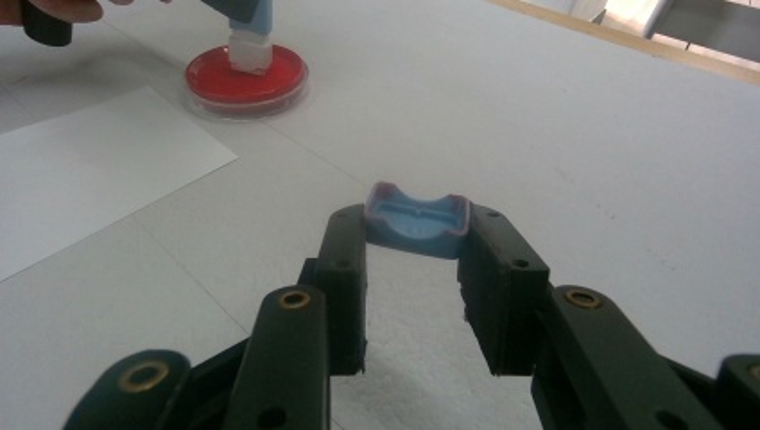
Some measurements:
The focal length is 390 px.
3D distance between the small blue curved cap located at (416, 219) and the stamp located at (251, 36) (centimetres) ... 20.4
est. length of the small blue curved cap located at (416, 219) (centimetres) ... 2.2
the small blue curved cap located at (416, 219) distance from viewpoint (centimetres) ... 8.2
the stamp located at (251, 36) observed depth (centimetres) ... 23.3
